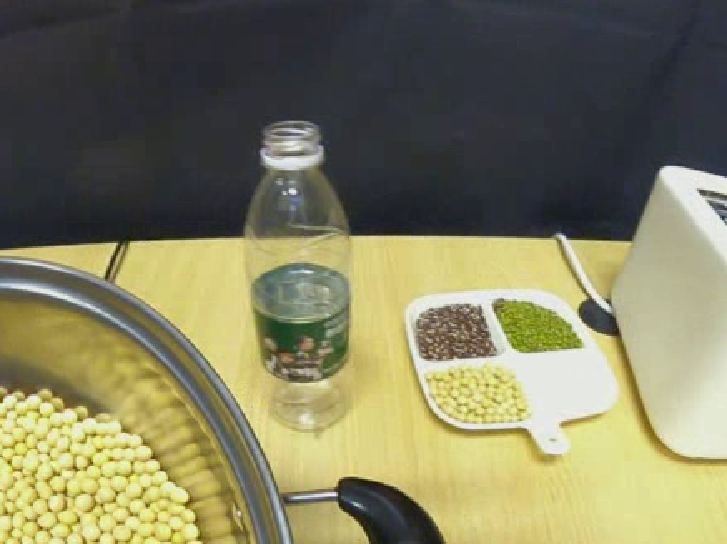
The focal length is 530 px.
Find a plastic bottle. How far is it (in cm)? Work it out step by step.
Location: (298, 237)
Opposite edges: (248, 276), (350, 276)
Size in pixels = 350 - 248 = 102 px
Physical size ~ 5.6 cm
Distance = focal length * physical size / size in pixels = 530 * 5.6 / 102 = 29.1 cm
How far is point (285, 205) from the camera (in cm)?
26.2
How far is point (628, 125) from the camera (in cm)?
54.5
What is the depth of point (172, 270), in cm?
54.1
